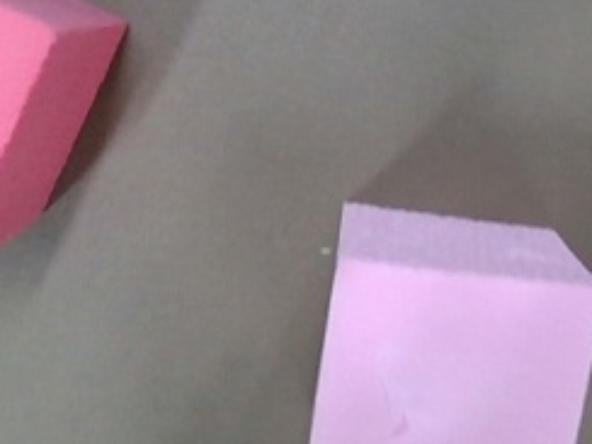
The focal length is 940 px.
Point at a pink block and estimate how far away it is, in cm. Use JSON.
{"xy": [464, 326], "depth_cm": 20.7}
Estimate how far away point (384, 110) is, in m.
0.26
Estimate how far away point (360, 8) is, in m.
0.25
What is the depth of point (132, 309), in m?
0.26
